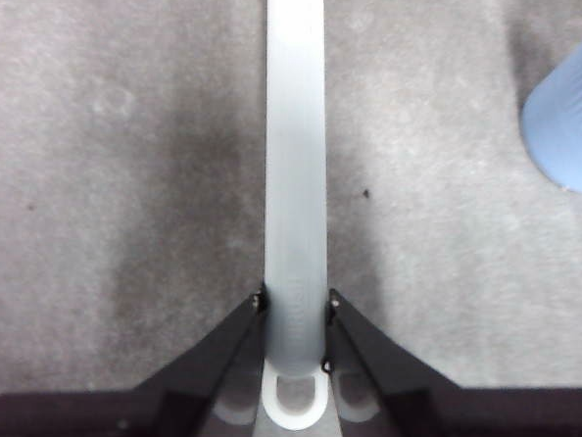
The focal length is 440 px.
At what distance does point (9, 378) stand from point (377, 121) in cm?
15.7

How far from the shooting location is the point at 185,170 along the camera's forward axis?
6.33 inches

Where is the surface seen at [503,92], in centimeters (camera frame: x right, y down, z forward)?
(9.7, -5.8, 20.3)

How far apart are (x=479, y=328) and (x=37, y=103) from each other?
18.0cm

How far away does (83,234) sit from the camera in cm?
14.8

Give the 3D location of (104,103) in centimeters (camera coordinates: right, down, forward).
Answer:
(-6.7, -4.1, 16.1)

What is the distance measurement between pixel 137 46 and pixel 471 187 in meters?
0.144

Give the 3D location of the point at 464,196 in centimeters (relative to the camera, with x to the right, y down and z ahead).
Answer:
(7.2, -0.9, 18.4)

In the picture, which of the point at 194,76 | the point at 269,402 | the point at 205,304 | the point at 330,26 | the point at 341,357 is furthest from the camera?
the point at 330,26

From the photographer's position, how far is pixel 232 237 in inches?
6.22

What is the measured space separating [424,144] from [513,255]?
0.058 m

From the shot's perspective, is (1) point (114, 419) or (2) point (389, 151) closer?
(1) point (114, 419)

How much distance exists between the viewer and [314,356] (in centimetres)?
12.0

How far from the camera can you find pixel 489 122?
7.74 inches

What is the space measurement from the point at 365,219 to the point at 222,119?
0.220 ft

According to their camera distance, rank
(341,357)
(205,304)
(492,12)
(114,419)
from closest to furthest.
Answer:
(114,419)
(341,357)
(205,304)
(492,12)

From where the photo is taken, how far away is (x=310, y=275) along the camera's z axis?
0.398 feet

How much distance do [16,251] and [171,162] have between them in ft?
0.186

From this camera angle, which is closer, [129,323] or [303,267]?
[303,267]

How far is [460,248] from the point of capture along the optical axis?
17.7cm

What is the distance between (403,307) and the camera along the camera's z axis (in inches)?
6.50

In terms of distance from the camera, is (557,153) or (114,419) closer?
(114,419)

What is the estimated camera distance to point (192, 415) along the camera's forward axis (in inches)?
2.75
